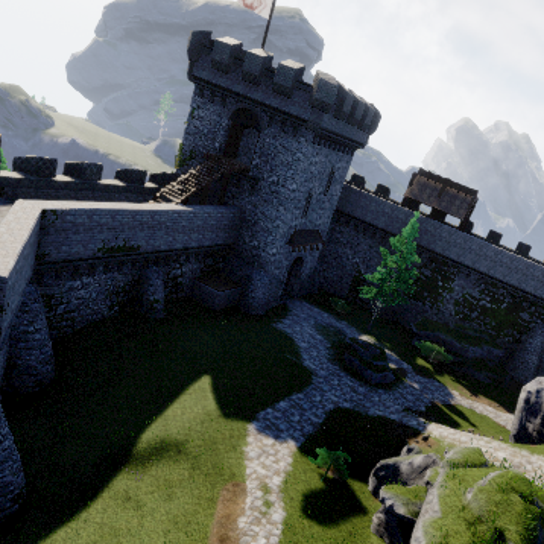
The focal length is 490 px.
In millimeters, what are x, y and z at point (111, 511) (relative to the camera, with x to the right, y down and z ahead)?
(-6094, 9292, 19006)

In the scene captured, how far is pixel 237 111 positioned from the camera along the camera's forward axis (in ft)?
124

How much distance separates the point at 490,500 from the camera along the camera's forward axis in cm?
1390

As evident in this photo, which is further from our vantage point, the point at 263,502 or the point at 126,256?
the point at 126,256

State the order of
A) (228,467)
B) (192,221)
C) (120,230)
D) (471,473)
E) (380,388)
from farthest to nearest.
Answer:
(192,221)
(380,388)
(120,230)
(228,467)
(471,473)

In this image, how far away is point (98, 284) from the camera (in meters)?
29.0

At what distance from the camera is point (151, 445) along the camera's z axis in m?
22.0

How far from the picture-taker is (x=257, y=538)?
55.5 ft

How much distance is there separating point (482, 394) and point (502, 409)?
2.01m

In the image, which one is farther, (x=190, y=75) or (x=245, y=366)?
(x=190, y=75)

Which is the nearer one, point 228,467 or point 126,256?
point 228,467

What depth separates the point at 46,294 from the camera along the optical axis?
26.3m

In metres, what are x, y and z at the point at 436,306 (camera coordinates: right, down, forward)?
(16.12, 3.32, 45.48)

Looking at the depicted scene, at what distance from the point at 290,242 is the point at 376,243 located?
1260 cm

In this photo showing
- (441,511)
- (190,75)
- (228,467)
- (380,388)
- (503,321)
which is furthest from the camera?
(503,321)

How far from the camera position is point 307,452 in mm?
22497

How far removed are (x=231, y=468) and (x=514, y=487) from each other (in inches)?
463

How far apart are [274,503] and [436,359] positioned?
79.8 feet

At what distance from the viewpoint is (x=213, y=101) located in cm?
3830

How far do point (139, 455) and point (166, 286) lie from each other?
14564 mm

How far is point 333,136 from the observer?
37.4m

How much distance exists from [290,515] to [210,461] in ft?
15.5

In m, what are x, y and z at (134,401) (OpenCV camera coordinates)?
(-6.59, 6.49, 24.69)
